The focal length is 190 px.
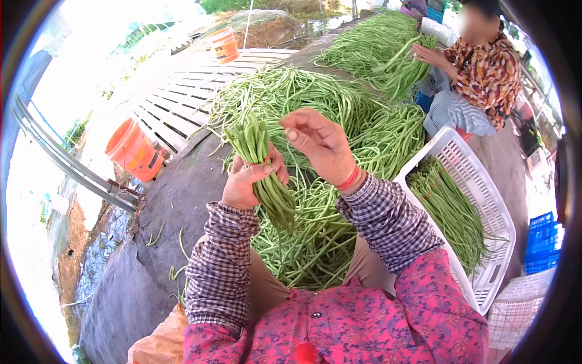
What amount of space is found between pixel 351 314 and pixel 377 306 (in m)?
0.039

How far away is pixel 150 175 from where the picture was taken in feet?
3.286

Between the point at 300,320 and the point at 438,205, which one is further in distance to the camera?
the point at 438,205

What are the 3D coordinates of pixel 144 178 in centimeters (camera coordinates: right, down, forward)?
(-92.9, -1.5, 96.3)

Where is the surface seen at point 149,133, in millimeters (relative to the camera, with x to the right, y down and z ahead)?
(-1276, -443, 1365)

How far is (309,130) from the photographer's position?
0.910ft

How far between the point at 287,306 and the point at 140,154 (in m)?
1.162

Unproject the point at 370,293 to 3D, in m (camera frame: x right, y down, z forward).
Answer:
(0.136, 0.181, 0.235)

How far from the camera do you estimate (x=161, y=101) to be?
166.3 cm

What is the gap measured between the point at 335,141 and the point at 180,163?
3.436ft

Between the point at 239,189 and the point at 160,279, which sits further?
the point at 160,279

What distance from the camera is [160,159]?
1.042 meters

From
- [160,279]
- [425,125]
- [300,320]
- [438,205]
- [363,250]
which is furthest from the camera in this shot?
[160,279]

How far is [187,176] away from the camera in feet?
2.991

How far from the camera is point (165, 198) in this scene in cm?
89.9

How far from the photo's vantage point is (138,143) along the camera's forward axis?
2.814 ft

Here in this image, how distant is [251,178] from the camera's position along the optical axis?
0.244m

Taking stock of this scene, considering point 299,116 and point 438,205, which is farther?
point 438,205

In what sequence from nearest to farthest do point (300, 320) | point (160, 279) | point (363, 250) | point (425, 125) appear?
point (300, 320)
point (363, 250)
point (425, 125)
point (160, 279)

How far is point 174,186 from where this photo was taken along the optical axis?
920 millimetres

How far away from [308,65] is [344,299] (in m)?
1.544

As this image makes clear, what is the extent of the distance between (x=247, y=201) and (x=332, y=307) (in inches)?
8.59

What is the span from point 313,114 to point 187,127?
1281 mm
